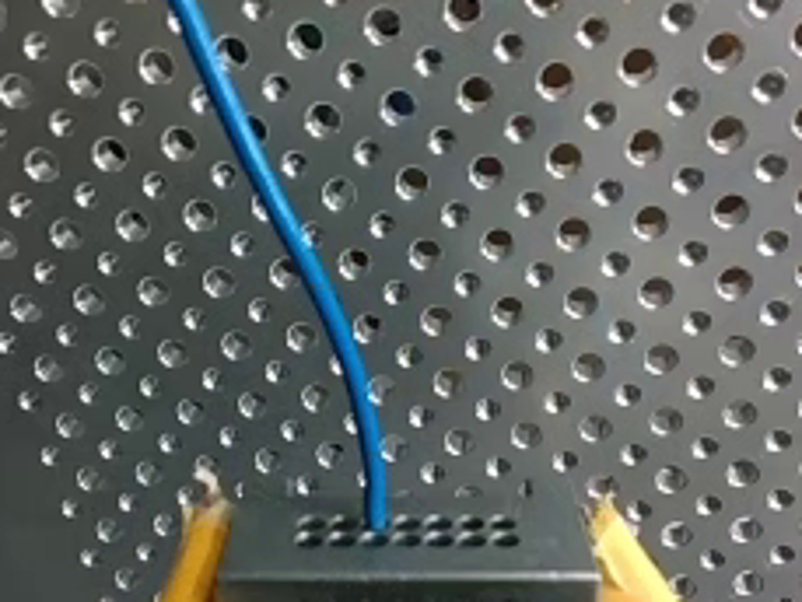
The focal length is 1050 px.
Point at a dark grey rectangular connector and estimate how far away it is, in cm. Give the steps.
Position in the image: (460, 586)
Endpoints: (222, 577), (597, 577)
Span in the image = 597 - 222 = 375 px
Physical span ≈ 4.3 cm
Distance from the camera = focal length · physical span / span in the image = 1050 · 4.3 / 375 = 12.0 cm
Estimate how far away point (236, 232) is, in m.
0.293
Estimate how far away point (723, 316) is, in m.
0.287
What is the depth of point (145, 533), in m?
0.348
